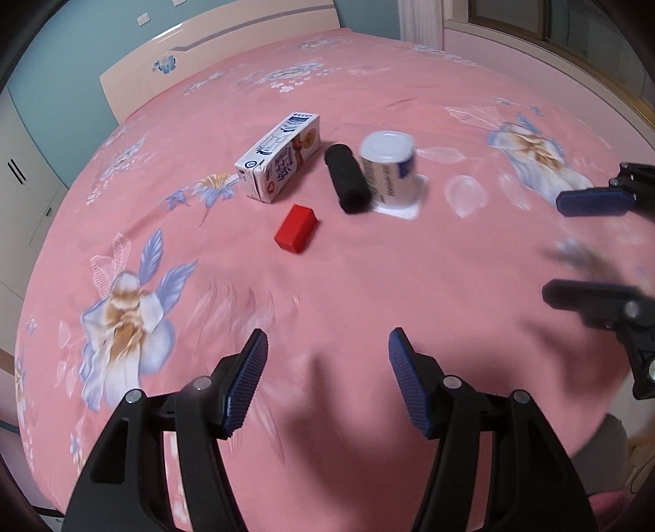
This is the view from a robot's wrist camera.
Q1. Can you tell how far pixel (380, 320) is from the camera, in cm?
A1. about 17.1 cm

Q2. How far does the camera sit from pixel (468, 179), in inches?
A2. about 9.0 in

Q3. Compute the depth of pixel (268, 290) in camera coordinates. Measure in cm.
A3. about 20.3 cm

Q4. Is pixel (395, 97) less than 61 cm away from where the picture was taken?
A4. yep

